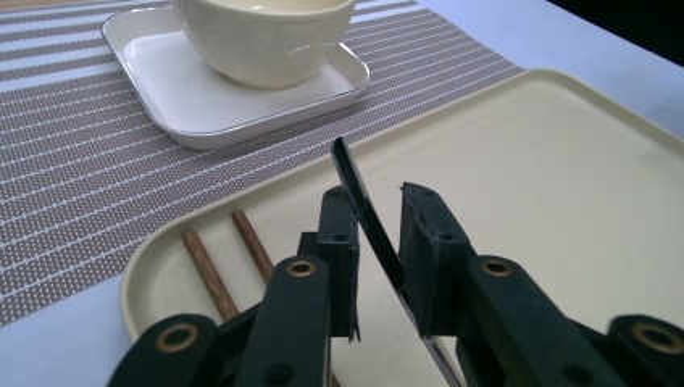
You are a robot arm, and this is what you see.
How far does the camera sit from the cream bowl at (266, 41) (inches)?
7.7 in
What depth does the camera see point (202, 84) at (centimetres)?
24.0 cm
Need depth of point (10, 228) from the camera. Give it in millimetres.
155 mm
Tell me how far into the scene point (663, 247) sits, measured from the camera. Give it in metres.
0.213 m
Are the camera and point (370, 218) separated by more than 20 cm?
no
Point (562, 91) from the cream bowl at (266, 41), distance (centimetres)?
27.3 cm
